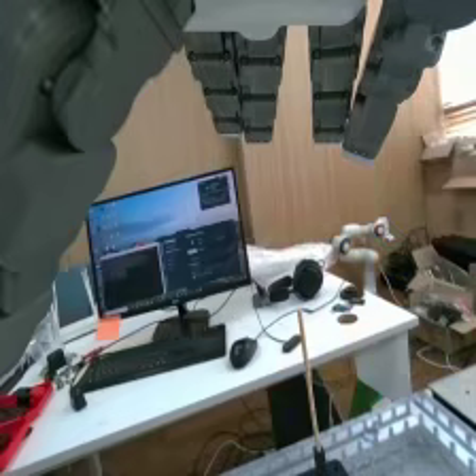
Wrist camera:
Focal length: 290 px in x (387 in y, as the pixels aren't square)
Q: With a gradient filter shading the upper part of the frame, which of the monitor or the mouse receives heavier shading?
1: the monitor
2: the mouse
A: 1
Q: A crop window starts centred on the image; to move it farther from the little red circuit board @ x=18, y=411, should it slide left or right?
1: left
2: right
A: 2
